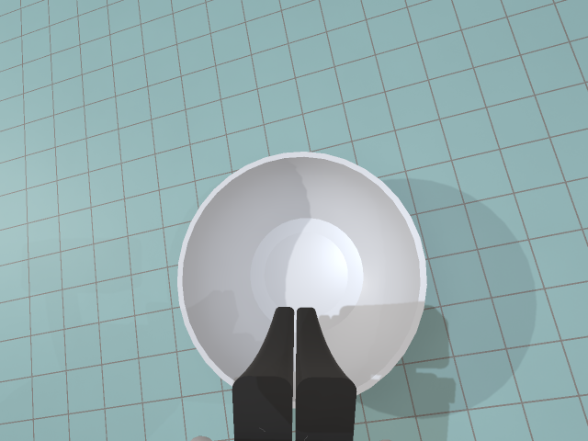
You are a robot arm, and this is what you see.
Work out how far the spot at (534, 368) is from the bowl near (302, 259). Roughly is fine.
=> The distance is about 14 centimeters.
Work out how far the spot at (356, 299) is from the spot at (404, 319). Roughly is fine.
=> The distance is about 4 centimeters.
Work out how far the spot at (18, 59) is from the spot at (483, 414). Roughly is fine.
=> The distance is about 42 centimeters.
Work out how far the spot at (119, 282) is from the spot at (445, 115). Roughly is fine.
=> The distance is about 24 centimeters.
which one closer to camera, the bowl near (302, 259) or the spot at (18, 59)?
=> I'd say the bowl near (302, 259).
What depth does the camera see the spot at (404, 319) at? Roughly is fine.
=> About 18 centimeters from the camera.
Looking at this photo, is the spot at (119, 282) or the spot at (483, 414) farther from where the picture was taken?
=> The spot at (119, 282), by depth.
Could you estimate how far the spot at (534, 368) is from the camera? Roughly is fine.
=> About 19 centimeters.
